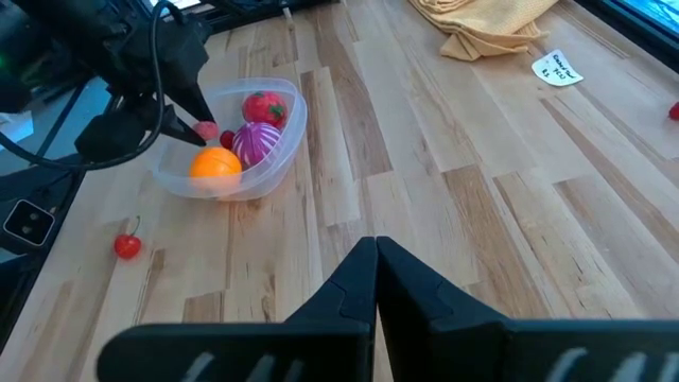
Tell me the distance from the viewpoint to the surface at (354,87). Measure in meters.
0.458 m
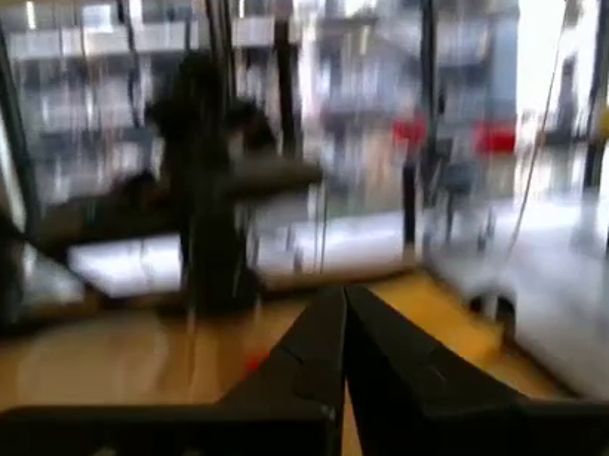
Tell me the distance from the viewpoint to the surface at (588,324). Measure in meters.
2.469 m
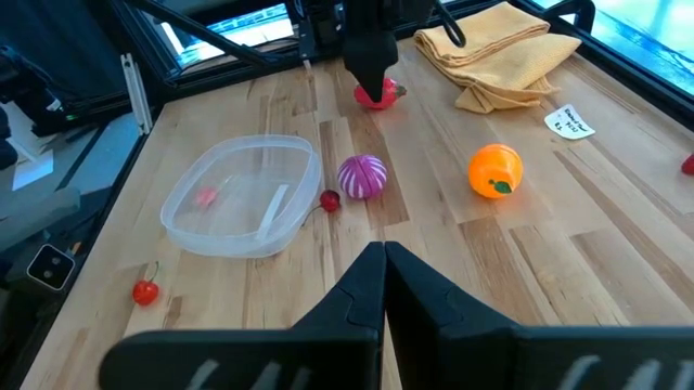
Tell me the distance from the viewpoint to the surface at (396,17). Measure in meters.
0.429 m
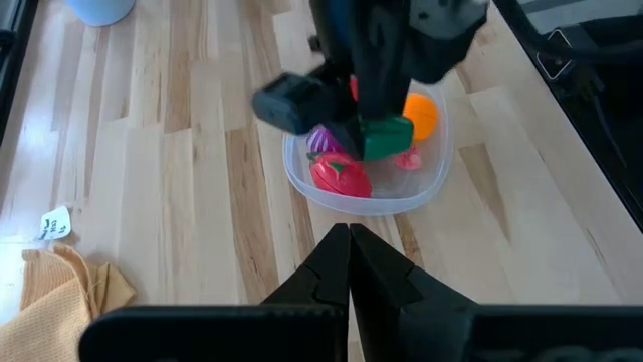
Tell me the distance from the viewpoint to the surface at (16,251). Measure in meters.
0.379 m
